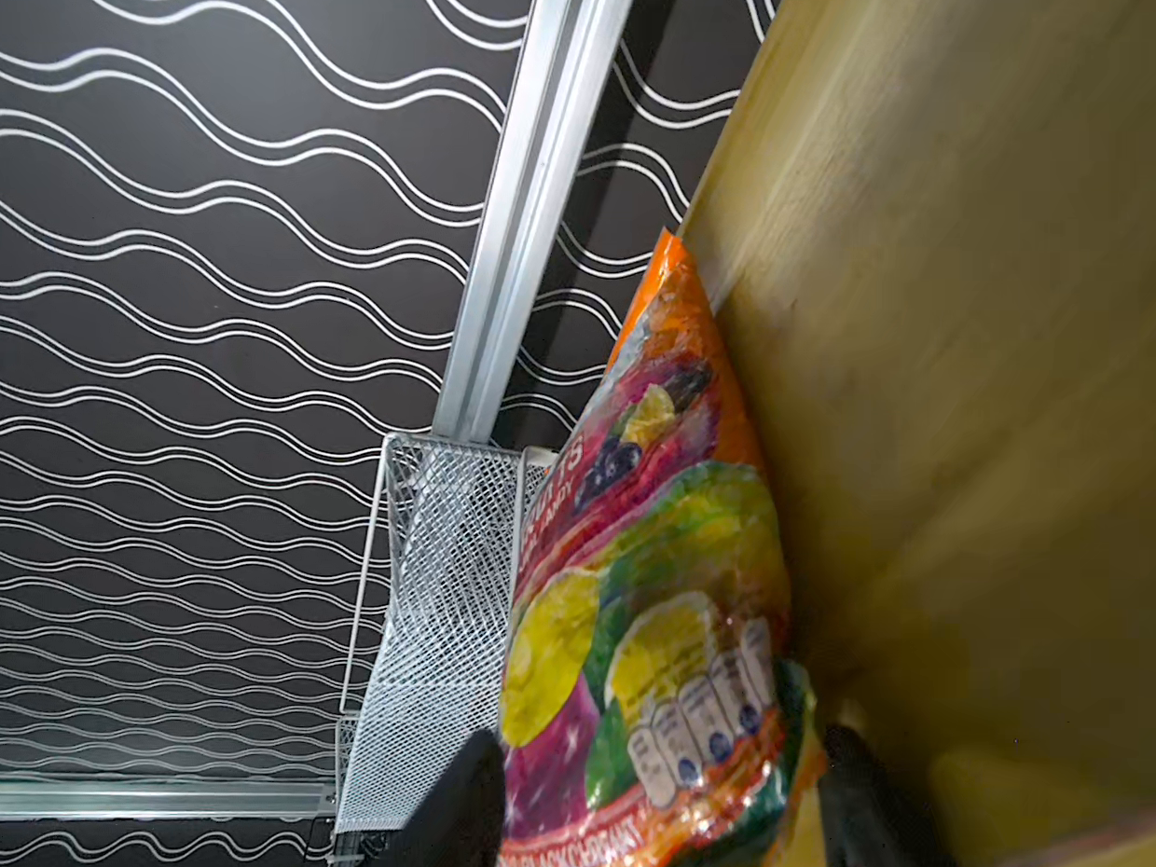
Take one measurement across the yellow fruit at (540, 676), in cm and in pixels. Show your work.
Real span ≈ 4.0 cm
Edges: (517, 745), (576, 570)
Apparent span = sqrt((576 - 517)^2 + (745 - 570)^2) = 185 px
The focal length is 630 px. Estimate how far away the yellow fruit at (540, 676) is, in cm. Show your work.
Distance = focal length * real span / apparent span = 630 * 4.0 / 185 = 13.6 cm
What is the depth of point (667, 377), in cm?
15.7
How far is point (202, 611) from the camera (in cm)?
55.4
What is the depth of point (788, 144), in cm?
16.4
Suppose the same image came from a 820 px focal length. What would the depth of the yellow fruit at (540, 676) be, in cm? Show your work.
Distance = focal length * real span / apparent span = 820 * 4.0 / 185 = 17.7 cm
